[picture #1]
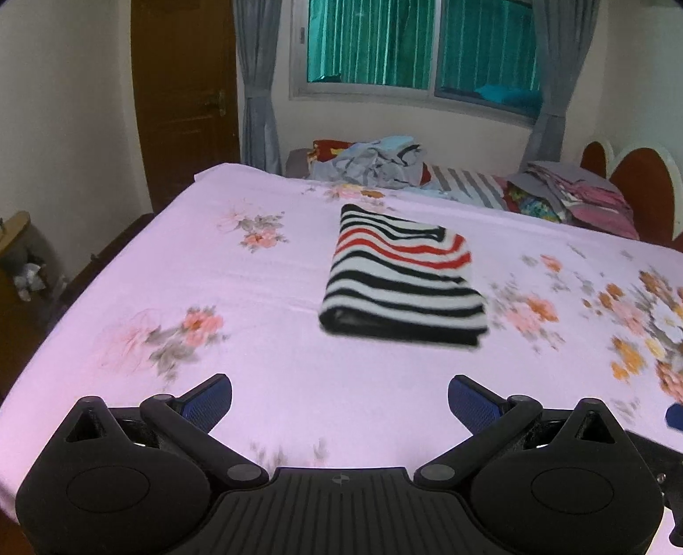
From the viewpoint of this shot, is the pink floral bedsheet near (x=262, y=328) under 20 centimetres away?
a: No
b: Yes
a: No
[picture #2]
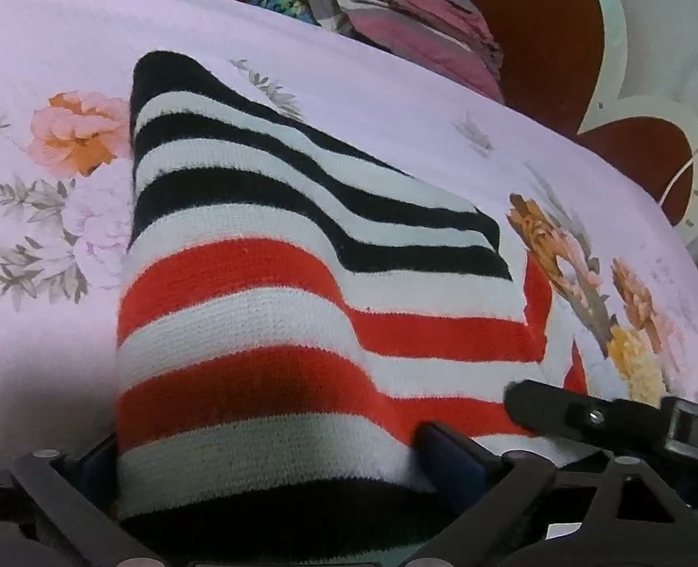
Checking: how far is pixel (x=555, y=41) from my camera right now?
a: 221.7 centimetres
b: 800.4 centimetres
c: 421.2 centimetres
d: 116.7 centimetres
d: 116.7 centimetres
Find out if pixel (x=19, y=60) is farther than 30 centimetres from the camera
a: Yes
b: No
b: No
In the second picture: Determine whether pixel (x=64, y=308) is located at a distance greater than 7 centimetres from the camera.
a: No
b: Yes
b: Yes
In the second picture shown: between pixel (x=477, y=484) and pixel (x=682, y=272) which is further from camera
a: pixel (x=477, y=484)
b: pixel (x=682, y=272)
b: pixel (x=682, y=272)
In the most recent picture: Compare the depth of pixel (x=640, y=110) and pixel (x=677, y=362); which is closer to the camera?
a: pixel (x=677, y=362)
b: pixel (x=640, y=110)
a: pixel (x=677, y=362)
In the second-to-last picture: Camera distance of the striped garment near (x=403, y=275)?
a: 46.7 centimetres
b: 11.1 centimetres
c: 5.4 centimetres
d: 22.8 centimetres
a: 46.7 centimetres
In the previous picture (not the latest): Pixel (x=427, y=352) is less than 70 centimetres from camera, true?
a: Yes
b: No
a: Yes
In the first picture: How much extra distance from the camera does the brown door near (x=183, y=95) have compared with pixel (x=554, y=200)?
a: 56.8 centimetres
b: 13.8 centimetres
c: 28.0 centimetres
a: 56.8 centimetres
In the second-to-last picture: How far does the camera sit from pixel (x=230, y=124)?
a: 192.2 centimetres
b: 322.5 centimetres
a: 192.2 centimetres
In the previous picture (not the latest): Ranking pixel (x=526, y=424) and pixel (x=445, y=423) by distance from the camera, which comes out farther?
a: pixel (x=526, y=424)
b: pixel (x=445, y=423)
b: pixel (x=445, y=423)
